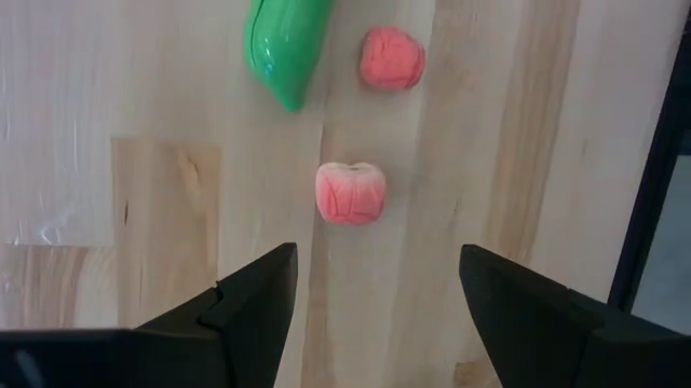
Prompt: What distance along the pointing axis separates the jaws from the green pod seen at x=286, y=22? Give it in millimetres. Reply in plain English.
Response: The approach-axis offset between the TCP and the green pod seen at x=286, y=22 is 41 millimetres.

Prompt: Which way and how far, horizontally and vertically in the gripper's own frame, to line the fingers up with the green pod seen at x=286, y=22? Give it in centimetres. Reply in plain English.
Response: Aligning the claw with the green pod seen at x=286, y=22 in the gripper's own frame takes 3.2 centimetres left and 7.2 centimetres up.

